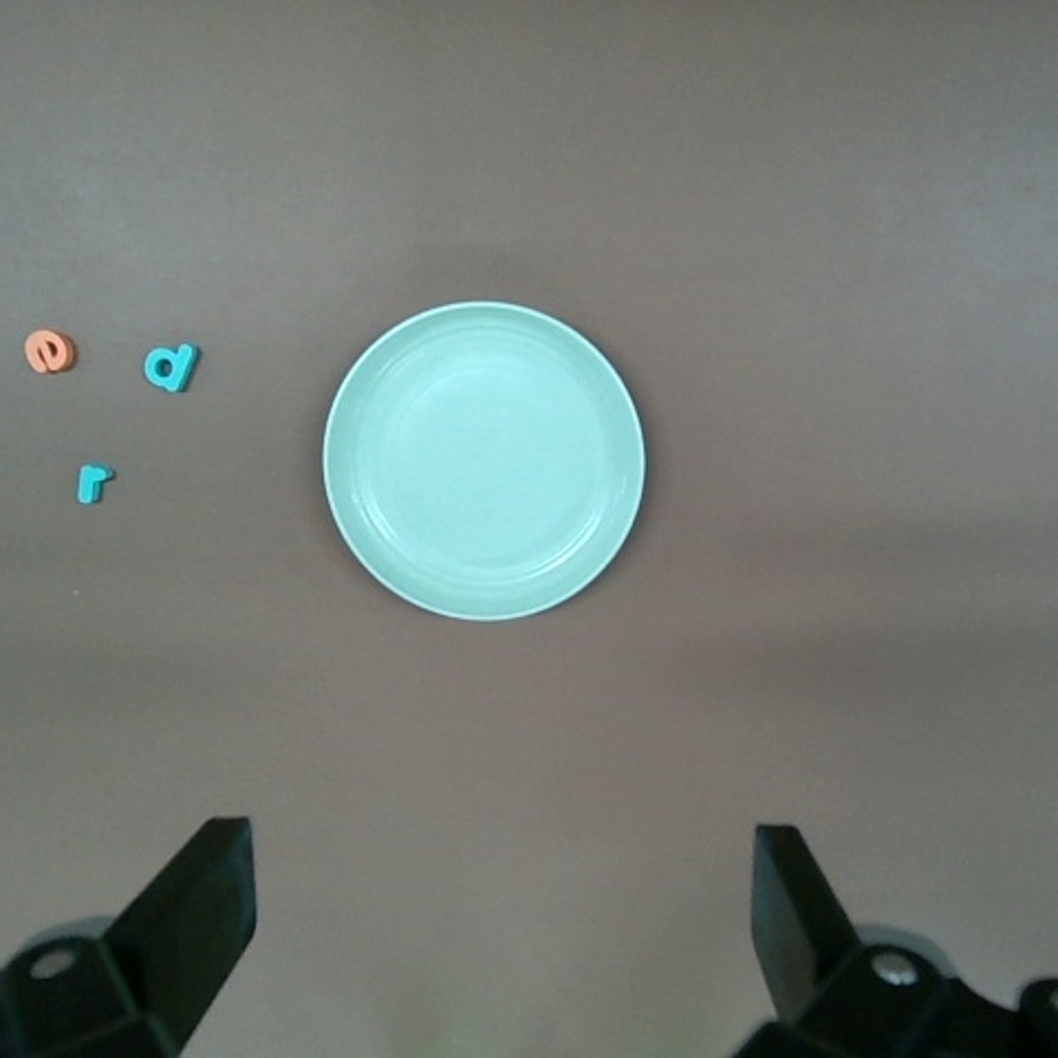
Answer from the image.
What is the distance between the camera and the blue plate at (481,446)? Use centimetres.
About 54.7 centimetres
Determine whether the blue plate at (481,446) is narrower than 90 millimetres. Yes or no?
No
